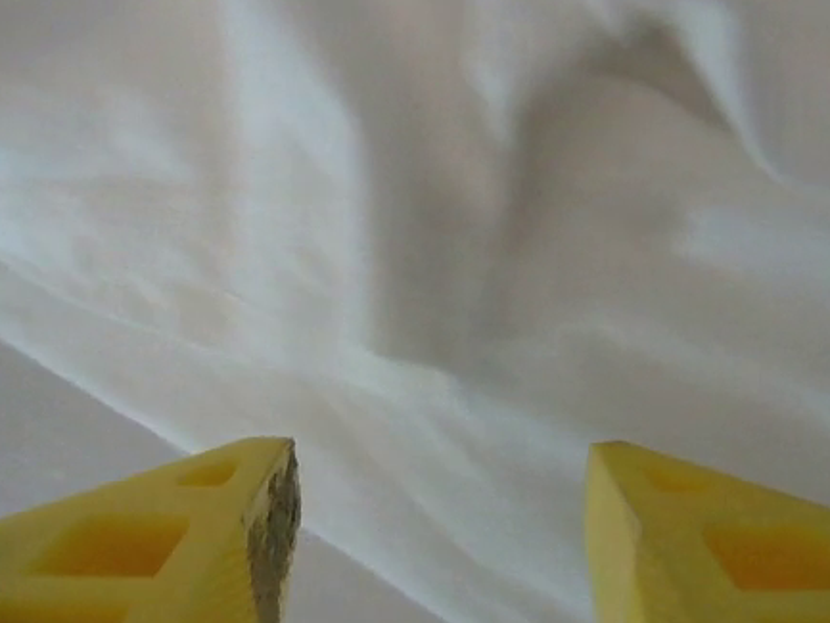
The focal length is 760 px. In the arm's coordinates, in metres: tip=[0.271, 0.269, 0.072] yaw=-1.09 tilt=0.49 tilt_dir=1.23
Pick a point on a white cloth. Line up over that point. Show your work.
White cloth: pixel (449, 114)
Going straight down, the gripper lands at: (536, 351)
Error right in the picture: about -0.017 m
Error up in the picture: about 0.045 m
Picture right, in the arm's axes = (cos(yaw), sin(yaw)) = (cos(-1.09), sin(-1.09)) = (0.462, -0.887)
Picture up, in the arm's axes = (-sin(yaw), cos(yaw)) = (0.887, 0.462)
Move = error right * picture right + error up * picture up = -0.017 * (0.462, -0.887) + 0.045 * (0.887, 0.462) = (0.032, 0.036) m
Goal = tip + move = (0.271, 0.269) + (0.032, 0.036) = (0.303, 0.305) m
Length of the move = sqrt(0.032^2 + 0.036^2) = 0.048 m
Already lined up (within 0.02 m)? 0.048 >= 0.02, so no
